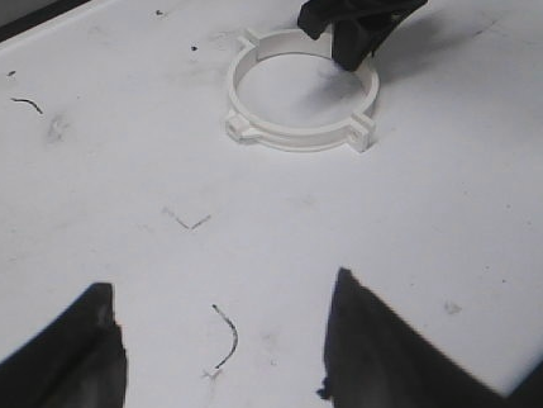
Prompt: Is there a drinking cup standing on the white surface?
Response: No, there's no cup.

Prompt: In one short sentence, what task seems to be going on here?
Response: A black gripper at the top seems to be picking up or placing a white ring on the table.

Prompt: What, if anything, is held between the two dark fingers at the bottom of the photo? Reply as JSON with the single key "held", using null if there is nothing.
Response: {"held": null}

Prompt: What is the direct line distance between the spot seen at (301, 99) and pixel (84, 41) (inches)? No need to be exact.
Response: about 8 inches

